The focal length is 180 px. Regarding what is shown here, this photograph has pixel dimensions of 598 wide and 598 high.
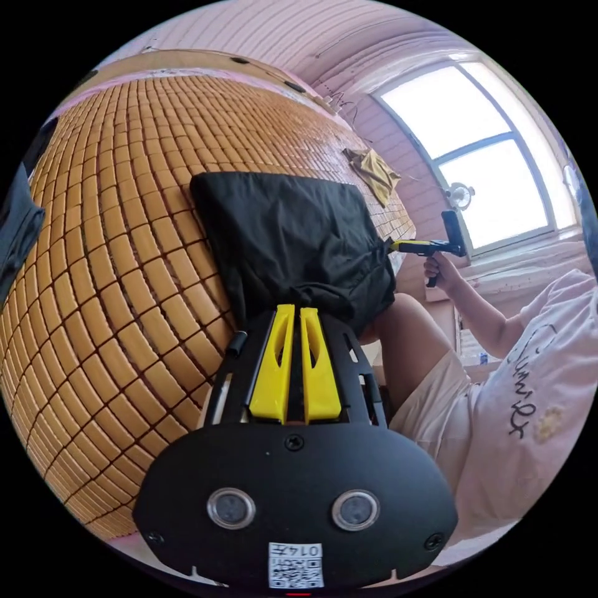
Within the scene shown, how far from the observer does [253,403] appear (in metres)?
0.062

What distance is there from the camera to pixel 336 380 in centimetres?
7.3

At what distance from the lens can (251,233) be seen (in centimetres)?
17.5

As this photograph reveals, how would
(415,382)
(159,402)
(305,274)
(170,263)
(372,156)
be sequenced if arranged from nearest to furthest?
1. (159,402)
2. (170,263)
3. (305,274)
4. (415,382)
5. (372,156)

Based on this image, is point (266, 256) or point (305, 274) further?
point (305, 274)

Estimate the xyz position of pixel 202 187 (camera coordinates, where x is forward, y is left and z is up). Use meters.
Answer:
(0.149, 0.109, 0.129)

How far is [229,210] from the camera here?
0.523 feet

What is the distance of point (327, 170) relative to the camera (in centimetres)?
38.0

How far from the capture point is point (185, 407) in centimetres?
11.7

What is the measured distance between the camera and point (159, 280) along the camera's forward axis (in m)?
0.124

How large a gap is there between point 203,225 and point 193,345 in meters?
0.123

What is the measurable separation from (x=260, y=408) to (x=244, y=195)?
213 millimetres

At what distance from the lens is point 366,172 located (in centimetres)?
52.7

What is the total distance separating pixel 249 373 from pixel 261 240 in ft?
0.502

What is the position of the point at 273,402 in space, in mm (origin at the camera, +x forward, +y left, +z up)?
(63, 11, -38)

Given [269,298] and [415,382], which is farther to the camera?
[415,382]

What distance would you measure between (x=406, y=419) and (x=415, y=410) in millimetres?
28

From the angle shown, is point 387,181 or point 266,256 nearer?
point 266,256

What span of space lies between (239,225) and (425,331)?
1.537 feet

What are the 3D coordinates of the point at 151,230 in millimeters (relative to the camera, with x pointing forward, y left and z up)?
(122, 144, 72)

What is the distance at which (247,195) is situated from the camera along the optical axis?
0.181m

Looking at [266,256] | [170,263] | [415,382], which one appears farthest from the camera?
[415,382]

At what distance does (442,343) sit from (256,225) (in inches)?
19.22
